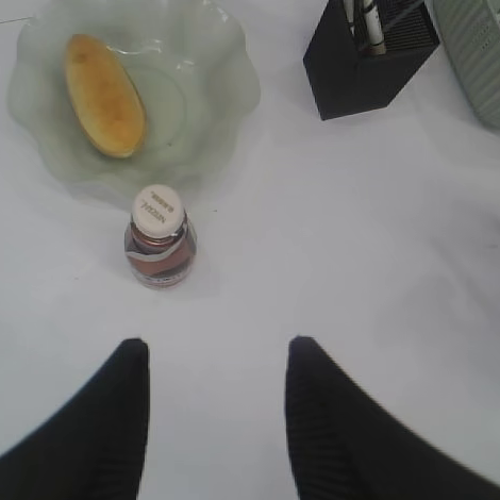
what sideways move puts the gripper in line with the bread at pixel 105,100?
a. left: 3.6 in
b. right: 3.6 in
a
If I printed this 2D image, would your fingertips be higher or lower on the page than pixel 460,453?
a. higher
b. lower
a
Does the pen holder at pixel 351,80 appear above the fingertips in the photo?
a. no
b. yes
b
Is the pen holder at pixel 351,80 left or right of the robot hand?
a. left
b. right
b
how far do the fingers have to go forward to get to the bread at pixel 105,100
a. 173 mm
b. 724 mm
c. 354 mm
c
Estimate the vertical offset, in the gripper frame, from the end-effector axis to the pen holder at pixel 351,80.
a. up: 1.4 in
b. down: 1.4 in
a
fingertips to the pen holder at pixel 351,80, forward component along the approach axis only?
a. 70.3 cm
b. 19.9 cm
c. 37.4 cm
c
